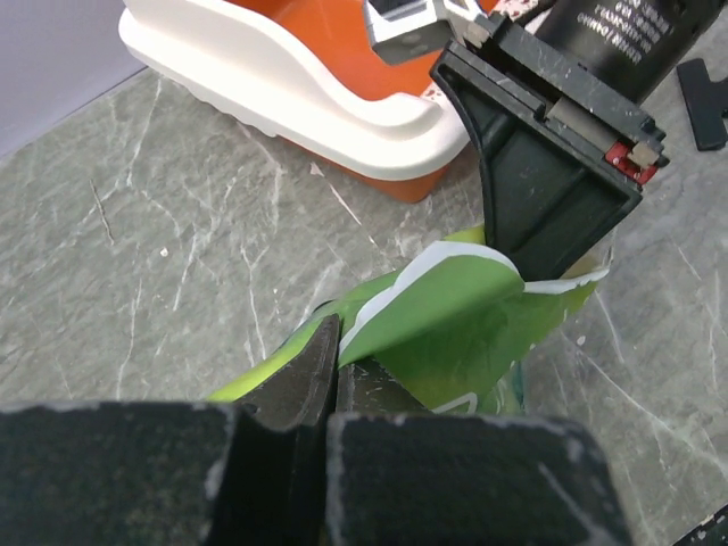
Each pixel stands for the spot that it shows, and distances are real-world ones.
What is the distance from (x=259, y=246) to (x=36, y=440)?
415 mm

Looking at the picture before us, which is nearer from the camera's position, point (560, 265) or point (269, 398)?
point (269, 398)

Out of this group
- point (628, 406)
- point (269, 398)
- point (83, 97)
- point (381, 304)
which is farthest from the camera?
point (83, 97)

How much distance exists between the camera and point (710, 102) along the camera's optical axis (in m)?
0.396

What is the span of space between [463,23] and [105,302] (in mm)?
419

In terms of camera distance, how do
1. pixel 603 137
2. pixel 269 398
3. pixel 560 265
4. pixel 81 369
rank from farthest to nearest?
pixel 81 369 → pixel 560 265 → pixel 603 137 → pixel 269 398

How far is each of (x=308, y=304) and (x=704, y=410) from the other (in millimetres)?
313

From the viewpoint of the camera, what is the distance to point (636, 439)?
31.4cm

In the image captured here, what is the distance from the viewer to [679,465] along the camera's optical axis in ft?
0.994

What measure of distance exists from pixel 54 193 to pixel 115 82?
0.178 meters

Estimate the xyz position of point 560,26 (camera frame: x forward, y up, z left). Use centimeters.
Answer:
(18.1, 10.3, -8.1)

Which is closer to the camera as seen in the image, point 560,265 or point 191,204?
point 560,265

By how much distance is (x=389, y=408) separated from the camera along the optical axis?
0.255ft

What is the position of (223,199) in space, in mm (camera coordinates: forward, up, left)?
(470, 81, 147)

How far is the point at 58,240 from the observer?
492mm

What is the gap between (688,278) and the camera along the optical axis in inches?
13.77

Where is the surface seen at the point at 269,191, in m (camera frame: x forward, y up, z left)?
(0.462, 0.087, 0.097)

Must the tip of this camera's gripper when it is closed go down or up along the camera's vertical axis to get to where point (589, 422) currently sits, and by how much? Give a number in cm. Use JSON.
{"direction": "down", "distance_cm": 9.0}

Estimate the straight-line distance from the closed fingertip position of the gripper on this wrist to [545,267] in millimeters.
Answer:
105

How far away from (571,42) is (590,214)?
0.229ft

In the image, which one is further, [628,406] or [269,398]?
[628,406]

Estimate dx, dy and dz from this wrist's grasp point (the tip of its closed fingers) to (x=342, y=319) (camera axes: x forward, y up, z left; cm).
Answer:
(-1.0, 0.4, 0.0)

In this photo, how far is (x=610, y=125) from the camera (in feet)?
0.559

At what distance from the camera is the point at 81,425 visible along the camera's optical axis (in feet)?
0.110

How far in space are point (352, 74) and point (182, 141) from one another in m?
0.211

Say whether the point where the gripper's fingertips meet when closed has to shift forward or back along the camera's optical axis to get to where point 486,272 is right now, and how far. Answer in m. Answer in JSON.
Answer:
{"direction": "back", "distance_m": 0.033}

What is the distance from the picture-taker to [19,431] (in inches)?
1.30
